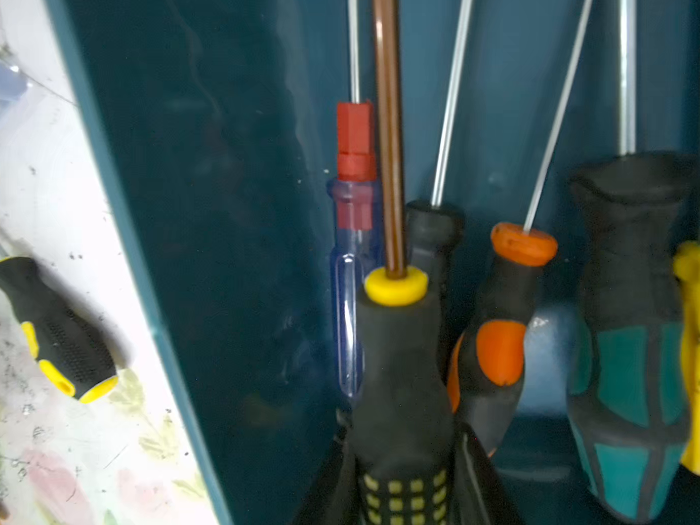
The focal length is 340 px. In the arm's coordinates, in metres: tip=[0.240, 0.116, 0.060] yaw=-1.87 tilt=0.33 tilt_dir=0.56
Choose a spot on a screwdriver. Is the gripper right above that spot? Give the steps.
Screwdriver: pixel (70, 353)
Going straight down, the gripper lands at: (402, 445)
Offset right in the image: about -0.183 m
Offset up in the image: about -0.018 m, ignoring height (the point only appears above the landing spot because of the viewpoint)
Image right, in the arm's axes = (cos(yaw), sin(yaw)) = (cos(-1.87), sin(-1.87)) = (-0.295, -0.956)
Image up, in the arm's axes = (-sin(yaw), cos(yaw)) = (0.956, -0.295)
Move = offset right * image right + offset up * image up = -0.183 * (-0.295, -0.956) + (-0.018) * (0.956, -0.295) = (0.037, 0.180) m
New position = tip + move = (0.240, 0.116) + (0.037, 0.180) = (0.277, 0.296) m
Distance to move = sqrt(0.037^2 + 0.180^2) = 0.184 m
Lined up (within 0.02 m)? 0.184 >= 0.02, so no
